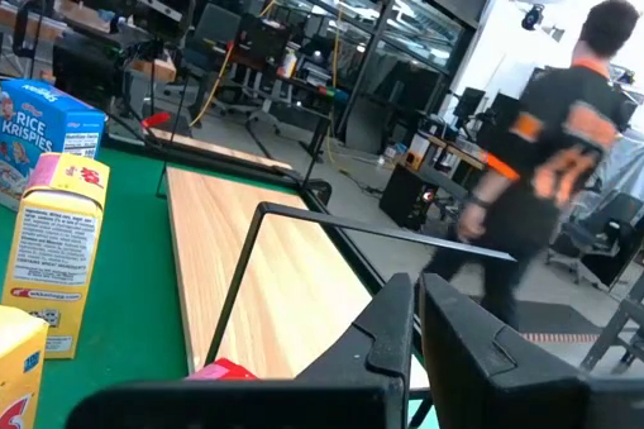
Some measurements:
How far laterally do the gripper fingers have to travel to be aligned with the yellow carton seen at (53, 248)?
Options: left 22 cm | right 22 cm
left 22 cm
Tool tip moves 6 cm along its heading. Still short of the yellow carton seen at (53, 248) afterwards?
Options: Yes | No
Yes
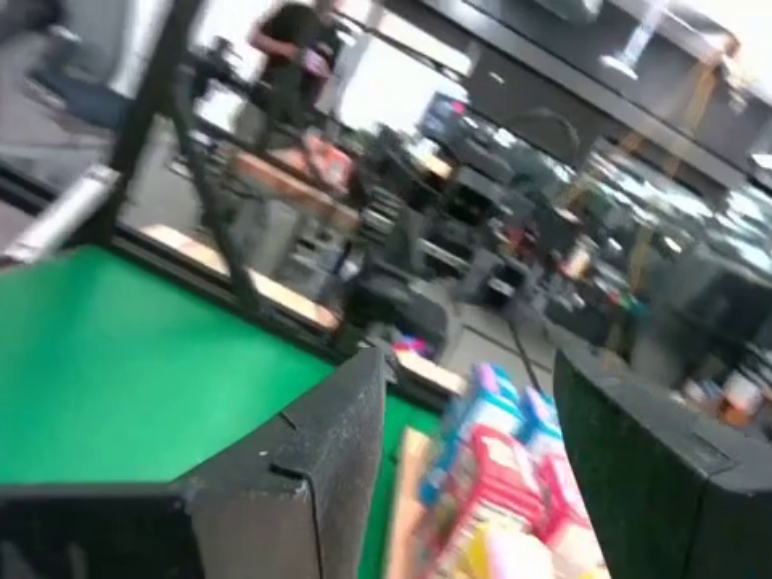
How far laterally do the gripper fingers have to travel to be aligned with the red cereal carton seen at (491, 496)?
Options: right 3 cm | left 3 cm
right 3 cm
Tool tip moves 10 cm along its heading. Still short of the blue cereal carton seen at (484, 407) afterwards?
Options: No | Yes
Yes
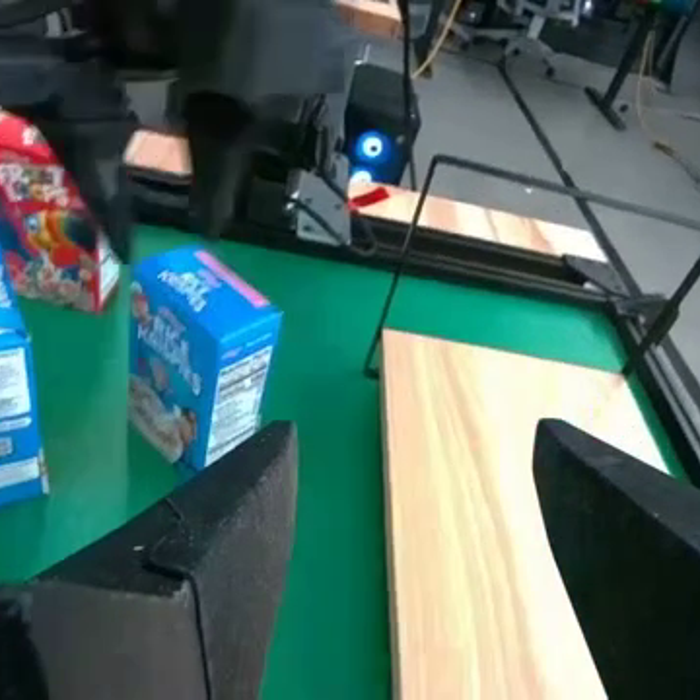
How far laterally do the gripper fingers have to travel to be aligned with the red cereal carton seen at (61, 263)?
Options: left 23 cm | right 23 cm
left 23 cm
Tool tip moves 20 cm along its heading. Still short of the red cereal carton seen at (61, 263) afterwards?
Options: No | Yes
Yes
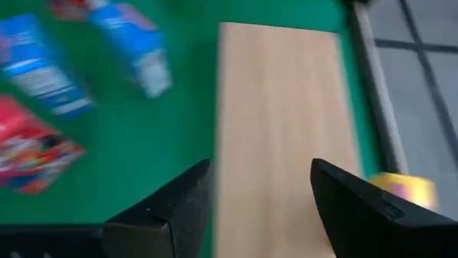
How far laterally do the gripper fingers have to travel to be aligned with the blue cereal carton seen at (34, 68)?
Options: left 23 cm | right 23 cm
left 23 cm
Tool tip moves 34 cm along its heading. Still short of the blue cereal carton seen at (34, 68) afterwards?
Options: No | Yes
No
